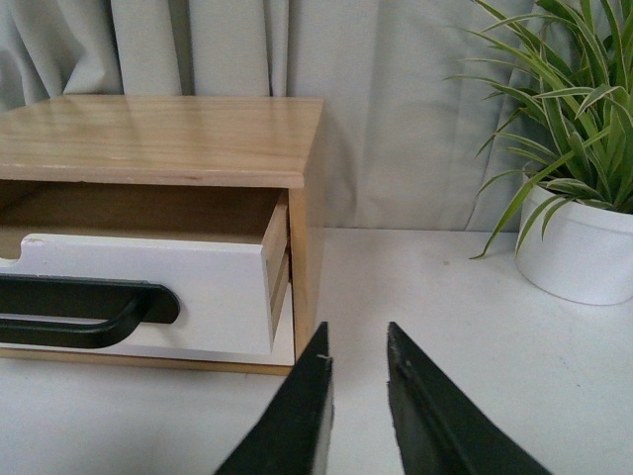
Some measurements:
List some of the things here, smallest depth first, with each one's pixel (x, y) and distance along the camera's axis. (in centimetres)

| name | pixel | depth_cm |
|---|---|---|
| green potted plant | [572, 121] | 42.8 |
| gray curtain | [404, 140] | 55.2 |

